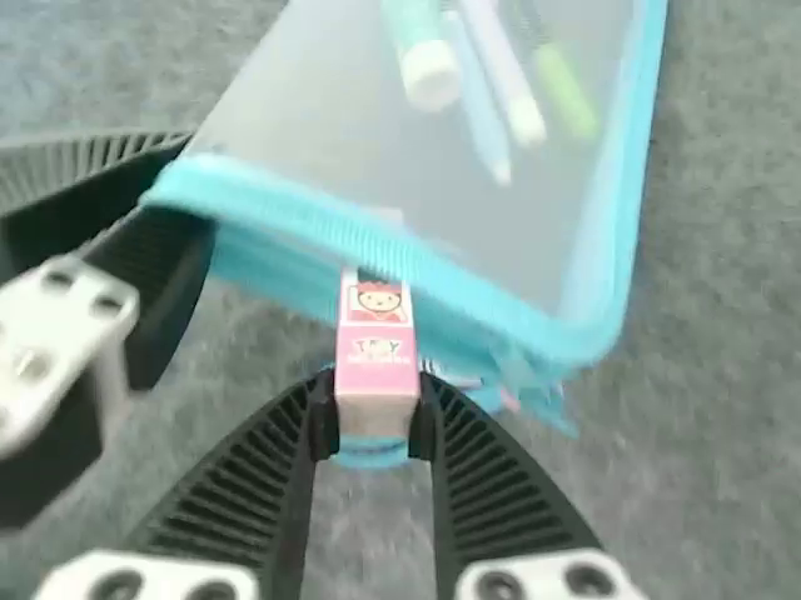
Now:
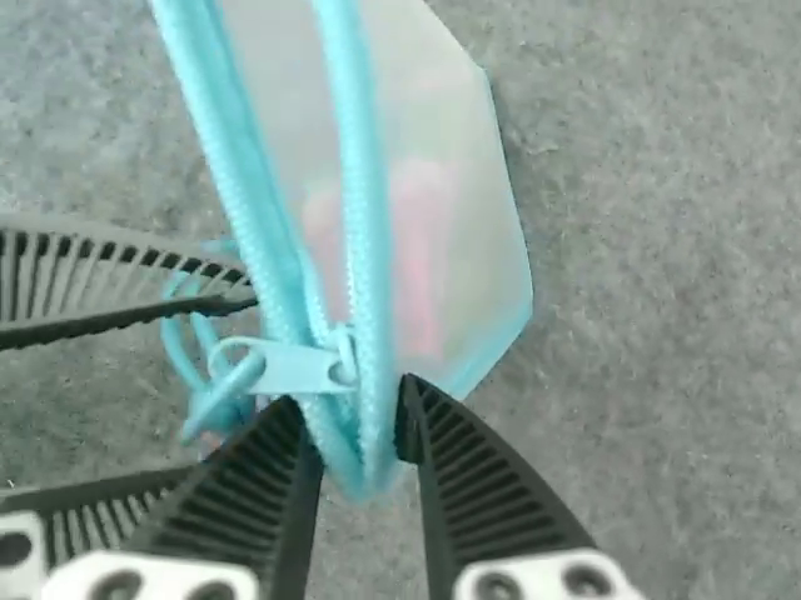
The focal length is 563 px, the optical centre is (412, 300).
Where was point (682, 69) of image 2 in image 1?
[714, 25]
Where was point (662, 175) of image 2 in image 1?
[719, 161]
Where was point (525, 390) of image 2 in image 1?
[606, 464]
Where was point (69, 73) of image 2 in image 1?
hidden
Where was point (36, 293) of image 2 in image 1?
moved
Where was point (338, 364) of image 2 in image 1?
moved
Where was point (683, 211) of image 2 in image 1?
[757, 198]
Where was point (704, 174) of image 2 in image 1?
[772, 146]
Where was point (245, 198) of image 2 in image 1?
moved
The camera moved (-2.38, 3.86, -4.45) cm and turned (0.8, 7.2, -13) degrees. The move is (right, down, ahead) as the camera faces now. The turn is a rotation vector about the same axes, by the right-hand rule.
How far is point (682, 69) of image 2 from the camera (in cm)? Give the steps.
In image 1: (714, 25)
Lens distortion: small
Corrected for the turn = (714, 25) rotated by (-0.8, -7.2, 13) degrees = (676, 113)
Shift in y = 113 - 69 = 44 px
Pixels from centre = 113 - 300 = -187 px
Depth = (focal length · move down - pixels from centre · move ahead) / shift = (563 · 3.86 - (-187) · (-4.45)) / 44 = (2173.18 - 832.15) / 44 = 1341.03 / 44 = 30.5 cm
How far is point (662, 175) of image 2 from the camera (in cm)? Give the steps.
In image 1: (719, 161)
Lens distortion: small
Corrected for the turn = (719, 161) rotated by (-0.8, -7.2, 13) degrees = (653, 238)
Shift in y = 238 - 175 = 63 px
Pixels from centre = 238 - 300 = -62 px
Depth = (focal length · move down - pixels from centre · move ahead) / shift = (563 · 3.86 - (-62) · (-4.45)) / 63 = (2173.18 - 275.9) / 63 = 1897.28 / 63 = 30.1 cm
